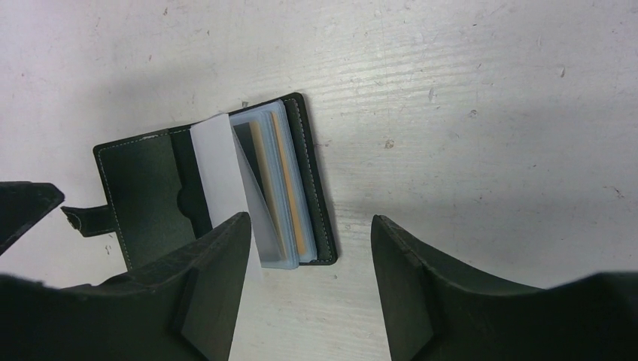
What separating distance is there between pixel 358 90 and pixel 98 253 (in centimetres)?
28.2

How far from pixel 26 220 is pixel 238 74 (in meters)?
0.144

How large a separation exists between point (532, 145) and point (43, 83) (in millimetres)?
372

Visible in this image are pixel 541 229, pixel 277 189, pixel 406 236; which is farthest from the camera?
pixel 277 189

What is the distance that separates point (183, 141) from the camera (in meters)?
0.216

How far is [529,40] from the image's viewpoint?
0.143 metres

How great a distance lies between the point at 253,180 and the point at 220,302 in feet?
0.340

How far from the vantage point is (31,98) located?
0.967 ft

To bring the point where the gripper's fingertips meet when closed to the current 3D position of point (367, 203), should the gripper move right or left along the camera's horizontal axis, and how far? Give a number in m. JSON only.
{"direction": "right", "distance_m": 0.032}

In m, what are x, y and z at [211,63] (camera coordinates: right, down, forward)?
(-0.068, -0.076, 0.211)

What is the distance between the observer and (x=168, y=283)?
70mm

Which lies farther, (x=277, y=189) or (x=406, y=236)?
(x=277, y=189)

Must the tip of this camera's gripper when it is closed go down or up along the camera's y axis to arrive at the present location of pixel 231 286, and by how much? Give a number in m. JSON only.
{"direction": "down", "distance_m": 0.020}

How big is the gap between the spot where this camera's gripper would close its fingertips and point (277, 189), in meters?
0.050

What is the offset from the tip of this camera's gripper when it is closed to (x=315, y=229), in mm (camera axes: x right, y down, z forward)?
(2, 11, 48)

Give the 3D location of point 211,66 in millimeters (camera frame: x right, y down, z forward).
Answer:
(-68, -74, 211)

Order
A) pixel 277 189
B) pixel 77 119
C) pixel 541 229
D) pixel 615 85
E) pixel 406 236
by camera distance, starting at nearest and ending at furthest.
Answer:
pixel 406 236 < pixel 615 85 < pixel 541 229 < pixel 277 189 < pixel 77 119

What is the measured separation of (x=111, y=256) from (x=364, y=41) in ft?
0.924

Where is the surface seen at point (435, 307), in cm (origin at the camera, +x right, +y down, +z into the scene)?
(2.7, 2.8, 7.2)

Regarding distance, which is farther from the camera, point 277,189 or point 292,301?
point 292,301

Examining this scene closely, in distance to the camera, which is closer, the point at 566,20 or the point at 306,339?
the point at 566,20

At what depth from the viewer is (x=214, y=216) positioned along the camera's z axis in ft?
0.721

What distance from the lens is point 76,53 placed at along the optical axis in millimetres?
259

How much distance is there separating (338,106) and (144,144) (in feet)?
0.439

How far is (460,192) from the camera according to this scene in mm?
166

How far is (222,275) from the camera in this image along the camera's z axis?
104 mm

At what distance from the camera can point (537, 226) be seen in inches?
6.11
